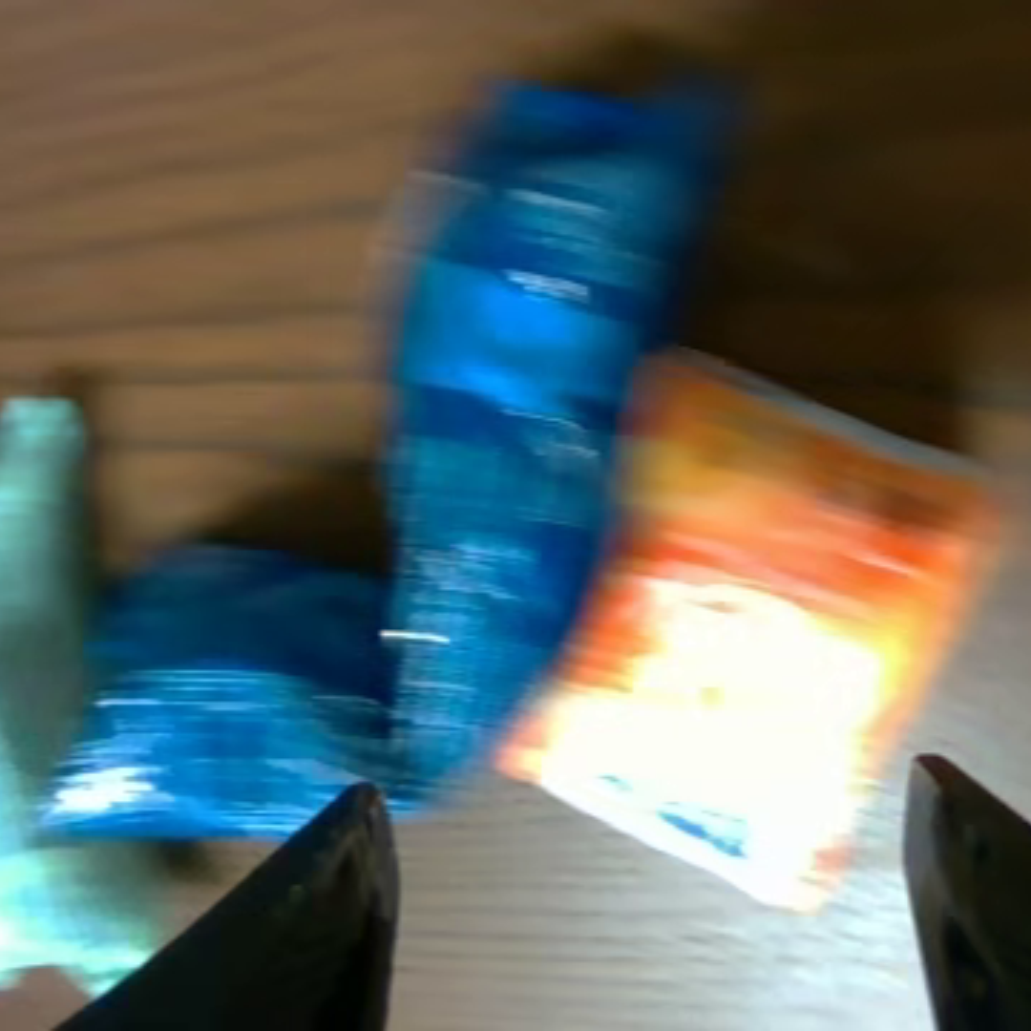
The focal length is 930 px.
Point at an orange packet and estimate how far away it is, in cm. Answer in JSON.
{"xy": [763, 634], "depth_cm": 13.1}
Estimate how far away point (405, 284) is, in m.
0.143
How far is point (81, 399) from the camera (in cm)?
19.9
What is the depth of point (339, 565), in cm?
18.8
